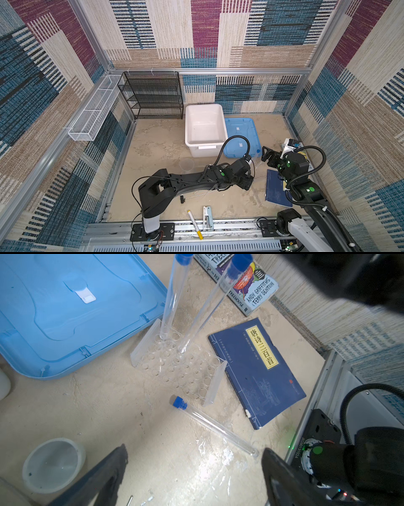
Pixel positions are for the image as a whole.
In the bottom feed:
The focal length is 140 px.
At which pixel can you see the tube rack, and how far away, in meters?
(181, 369), 0.246 meters

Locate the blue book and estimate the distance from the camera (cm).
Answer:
[258, 384], 27.1 cm

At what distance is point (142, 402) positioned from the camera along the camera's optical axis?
0.21 m

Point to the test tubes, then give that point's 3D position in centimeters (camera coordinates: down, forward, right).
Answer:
(218, 428), at (8.2, 23.4, 4.0)

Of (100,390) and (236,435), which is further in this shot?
(236,435)

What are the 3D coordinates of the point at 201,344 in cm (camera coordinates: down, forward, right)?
(-5.8, 27.7, 1.4)

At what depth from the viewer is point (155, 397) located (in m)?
0.22

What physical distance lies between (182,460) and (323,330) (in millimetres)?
481

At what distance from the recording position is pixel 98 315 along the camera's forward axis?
0.23 meters

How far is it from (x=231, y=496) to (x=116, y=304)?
0.34 metres

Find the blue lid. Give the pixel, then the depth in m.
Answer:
[66, 325], 0.210 m

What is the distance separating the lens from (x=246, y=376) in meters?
0.27

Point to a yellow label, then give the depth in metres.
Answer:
[262,349], 0.298 metres

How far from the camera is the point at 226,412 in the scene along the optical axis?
0.25 meters

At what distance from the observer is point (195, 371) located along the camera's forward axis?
25.4 cm

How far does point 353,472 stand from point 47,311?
469 millimetres

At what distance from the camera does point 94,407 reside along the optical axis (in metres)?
0.19

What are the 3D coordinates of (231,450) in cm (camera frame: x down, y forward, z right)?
(11.4, 22.9, 6.1)

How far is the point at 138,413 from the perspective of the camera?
0.679 feet

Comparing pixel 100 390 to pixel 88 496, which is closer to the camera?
pixel 88 496

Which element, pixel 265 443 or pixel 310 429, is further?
pixel 310 429

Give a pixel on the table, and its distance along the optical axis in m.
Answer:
[131,428], 0.198 m

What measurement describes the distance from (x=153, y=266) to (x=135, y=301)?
0.346ft
